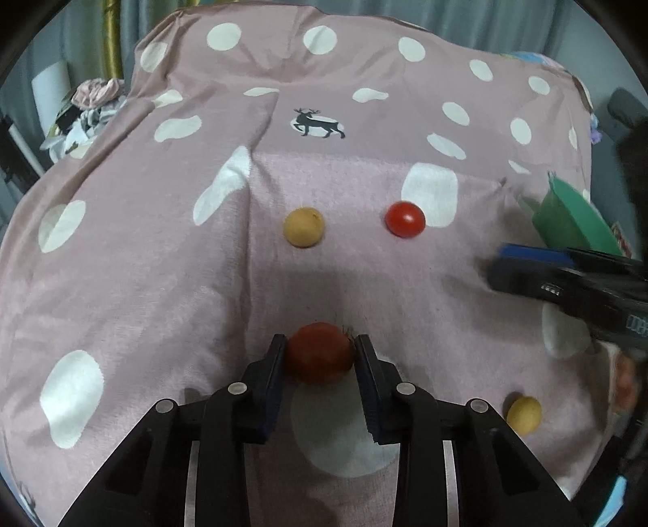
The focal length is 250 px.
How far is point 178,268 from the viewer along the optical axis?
14.5cm

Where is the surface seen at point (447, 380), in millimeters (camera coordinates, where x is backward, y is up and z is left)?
(-129, -63, -77)

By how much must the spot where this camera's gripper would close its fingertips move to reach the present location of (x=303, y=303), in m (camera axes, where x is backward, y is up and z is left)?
(-0.015, 0.019, 0.011)

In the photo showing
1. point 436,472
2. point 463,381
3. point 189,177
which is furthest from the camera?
point 189,177

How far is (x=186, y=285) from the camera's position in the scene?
11.7 centimetres

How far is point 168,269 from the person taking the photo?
0.143 m

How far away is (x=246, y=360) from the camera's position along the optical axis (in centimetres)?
11.1

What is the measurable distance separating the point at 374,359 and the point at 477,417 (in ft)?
0.156

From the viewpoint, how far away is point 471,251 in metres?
0.193

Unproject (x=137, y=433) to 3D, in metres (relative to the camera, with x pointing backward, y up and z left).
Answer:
(-0.048, -0.046, 0.055)

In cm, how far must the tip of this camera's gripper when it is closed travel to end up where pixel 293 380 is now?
2.6

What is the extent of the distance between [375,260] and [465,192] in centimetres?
14.1

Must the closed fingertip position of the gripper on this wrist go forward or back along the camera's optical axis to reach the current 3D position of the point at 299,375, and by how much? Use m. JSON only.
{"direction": "back", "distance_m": 0.027}

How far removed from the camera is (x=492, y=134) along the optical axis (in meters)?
0.397

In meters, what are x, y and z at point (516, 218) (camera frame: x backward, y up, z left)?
(-0.198, 0.061, -0.204)

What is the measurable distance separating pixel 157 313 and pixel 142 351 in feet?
0.083

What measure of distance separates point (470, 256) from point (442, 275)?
0.143 feet

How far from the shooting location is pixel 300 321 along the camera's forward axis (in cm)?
13.9

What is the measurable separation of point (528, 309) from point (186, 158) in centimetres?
35.5

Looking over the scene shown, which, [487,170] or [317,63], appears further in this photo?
[317,63]

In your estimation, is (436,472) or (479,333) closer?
(436,472)

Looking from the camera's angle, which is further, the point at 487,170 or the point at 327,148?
the point at 487,170

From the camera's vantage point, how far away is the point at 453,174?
209mm

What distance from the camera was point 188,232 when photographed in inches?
6.39

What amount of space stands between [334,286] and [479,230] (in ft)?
0.543

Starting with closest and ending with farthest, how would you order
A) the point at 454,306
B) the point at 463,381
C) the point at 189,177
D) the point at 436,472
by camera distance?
the point at 436,472
the point at 463,381
the point at 454,306
the point at 189,177

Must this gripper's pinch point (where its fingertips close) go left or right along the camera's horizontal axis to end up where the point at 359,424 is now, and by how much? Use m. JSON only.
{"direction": "right", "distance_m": 0.020}
